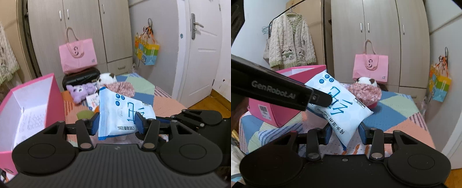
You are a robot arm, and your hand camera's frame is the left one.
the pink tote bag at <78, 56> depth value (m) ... 0.84
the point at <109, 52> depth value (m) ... 1.09
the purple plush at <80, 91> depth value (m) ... 0.35
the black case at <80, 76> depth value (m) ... 0.86
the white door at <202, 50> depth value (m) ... 0.71
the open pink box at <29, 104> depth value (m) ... 0.31
